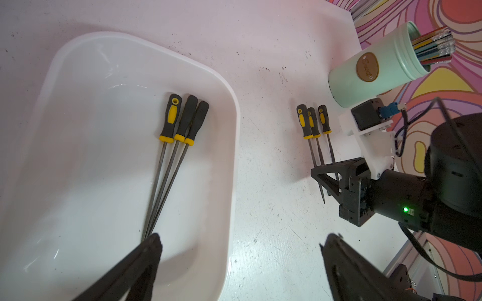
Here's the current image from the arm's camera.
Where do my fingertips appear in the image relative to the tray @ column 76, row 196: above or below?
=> Below
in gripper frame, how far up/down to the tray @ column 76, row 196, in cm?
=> Down 2.8 centimetres
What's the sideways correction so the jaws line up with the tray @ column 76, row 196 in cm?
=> Left 16.7 centimetres
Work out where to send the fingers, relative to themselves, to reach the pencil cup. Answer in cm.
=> Right 28.6 centimetres, up 7.4 centimetres and forward 30.5 centimetres
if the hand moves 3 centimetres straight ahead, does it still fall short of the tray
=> Yep
